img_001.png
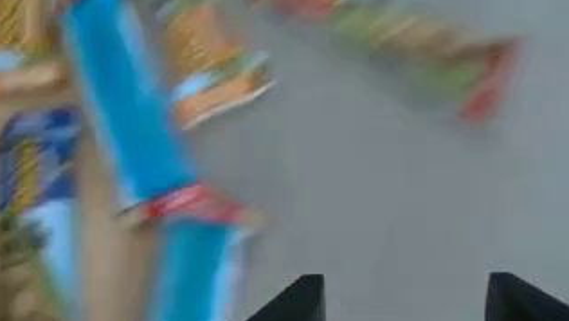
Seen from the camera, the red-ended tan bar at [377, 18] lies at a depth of two hundred eighty-five millimetres.
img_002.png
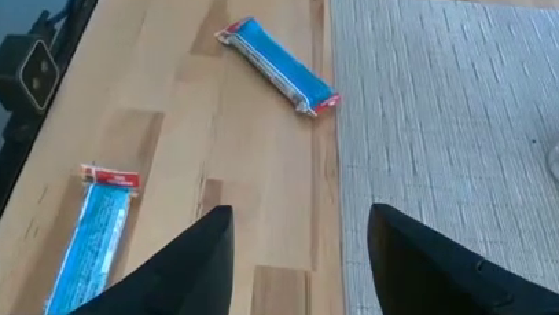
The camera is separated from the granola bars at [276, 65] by three hundred eighty-three millimetres.
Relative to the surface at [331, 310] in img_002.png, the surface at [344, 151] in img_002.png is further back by seventy-two millimetres.
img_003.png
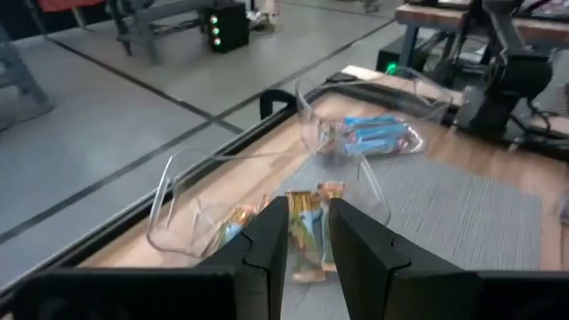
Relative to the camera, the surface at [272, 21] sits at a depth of four thousand two hundred eighty-five millimetres.
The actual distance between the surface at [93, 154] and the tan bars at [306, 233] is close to two thousand two hundred thirty millimetres.
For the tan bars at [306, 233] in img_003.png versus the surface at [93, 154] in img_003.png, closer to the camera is the tan bars at [306, 233] in img_003.png.
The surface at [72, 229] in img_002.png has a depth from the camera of three hundred five millimetres.
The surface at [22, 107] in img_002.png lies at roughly three hundred thirty millimetres from the camera.
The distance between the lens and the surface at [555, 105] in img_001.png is two hundred sixty-one millimetres.
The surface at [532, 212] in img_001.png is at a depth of two hundred forty-five millimetres.
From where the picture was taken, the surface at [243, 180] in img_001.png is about two hundred sixty-five millimetres away.
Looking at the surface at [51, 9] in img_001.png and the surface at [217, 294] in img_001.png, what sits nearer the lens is the surface at [217, 294] in img_001.png.
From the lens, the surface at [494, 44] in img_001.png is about two hundred seventy-two millimetres away.
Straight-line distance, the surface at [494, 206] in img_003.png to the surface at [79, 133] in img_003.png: two thousand seven hundred forty-three millimetres.
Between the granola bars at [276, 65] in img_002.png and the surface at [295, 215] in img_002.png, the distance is one hundred thirty-three millimetres.
